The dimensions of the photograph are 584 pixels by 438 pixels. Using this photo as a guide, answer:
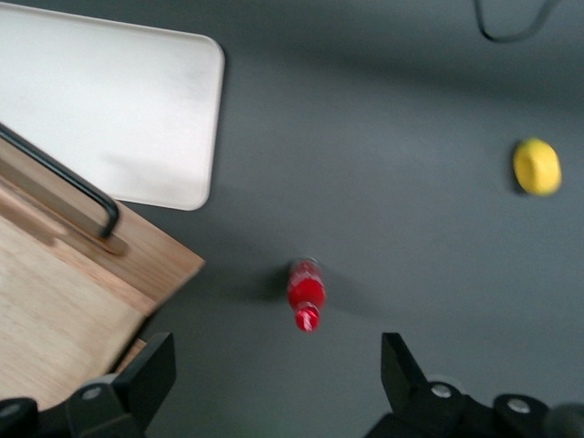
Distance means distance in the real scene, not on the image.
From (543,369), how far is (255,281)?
1.811 ft

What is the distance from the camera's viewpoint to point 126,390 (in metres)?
0.106

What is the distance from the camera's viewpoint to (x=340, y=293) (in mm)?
615

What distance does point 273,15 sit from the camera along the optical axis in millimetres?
537

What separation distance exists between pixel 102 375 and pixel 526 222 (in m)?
0.654

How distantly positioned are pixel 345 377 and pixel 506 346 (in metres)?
0.298

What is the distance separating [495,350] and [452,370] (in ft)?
0.277

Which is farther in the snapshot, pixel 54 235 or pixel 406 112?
pixel 406 112

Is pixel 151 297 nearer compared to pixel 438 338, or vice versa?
pixel 151 297

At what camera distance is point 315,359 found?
0.637m

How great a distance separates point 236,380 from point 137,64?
56.9cm

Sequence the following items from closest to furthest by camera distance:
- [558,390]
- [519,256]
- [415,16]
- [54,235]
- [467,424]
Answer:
[467,424], [54,235], [415,16], [519,256], [558,390]

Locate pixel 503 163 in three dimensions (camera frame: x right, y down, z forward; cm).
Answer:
(34.1, -9.2, 57.5)

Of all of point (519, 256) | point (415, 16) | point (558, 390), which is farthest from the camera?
point (558, 390)

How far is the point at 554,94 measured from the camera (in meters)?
0.556

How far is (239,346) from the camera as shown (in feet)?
2.077

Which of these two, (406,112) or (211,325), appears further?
(211,325)

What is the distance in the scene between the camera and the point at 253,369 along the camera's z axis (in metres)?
0.641

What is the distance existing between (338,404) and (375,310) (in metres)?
0.197

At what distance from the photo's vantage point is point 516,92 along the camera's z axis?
0.556 m

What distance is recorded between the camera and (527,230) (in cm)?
59.5

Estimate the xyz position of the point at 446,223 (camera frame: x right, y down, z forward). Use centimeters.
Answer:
(25.4, 0.6, 59.3)

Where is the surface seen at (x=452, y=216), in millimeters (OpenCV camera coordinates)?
(263, -5, 591)
